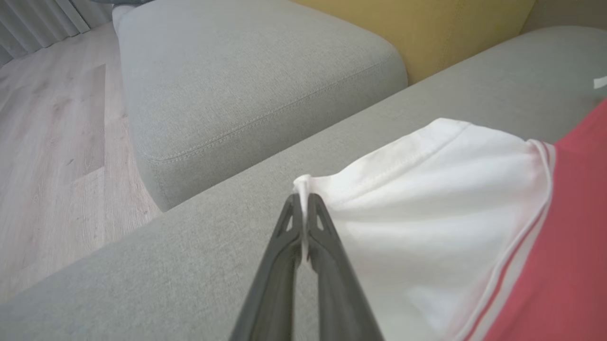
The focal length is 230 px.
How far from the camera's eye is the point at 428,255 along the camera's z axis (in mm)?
146

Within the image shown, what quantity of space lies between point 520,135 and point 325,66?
310mm

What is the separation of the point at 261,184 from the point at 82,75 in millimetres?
2043

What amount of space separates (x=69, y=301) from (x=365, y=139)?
1.064 feet

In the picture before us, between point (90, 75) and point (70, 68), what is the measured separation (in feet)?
1.18

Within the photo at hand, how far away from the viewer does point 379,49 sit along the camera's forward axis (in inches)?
18.06

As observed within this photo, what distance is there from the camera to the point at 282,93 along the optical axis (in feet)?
1.28

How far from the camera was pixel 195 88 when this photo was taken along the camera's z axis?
1.324ft

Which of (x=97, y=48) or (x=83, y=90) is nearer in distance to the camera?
(x=83, y=90)

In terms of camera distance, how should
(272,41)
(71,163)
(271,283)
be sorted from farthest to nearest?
(71,163) → (272,41) → (271,283)

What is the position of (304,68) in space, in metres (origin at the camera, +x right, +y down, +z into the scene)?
(0.001, -0.201, 0.414)

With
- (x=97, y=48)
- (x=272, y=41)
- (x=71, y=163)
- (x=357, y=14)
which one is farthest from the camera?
(x=97, y=48)

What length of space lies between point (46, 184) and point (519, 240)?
4.414ft

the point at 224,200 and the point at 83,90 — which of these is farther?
the point at 83,90

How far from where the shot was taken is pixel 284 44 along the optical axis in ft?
1.50

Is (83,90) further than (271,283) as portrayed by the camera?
Yes

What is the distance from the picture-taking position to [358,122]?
0.29m

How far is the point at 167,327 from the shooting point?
16.3 cm

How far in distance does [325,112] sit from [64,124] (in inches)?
56.64

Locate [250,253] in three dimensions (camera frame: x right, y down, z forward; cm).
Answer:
(-4.3, 5.9, 18.9)

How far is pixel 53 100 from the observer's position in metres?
1.32

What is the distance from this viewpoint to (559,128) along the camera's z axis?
21.7cm

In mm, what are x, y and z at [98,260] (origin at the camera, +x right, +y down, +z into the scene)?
(-208, 81, 227)
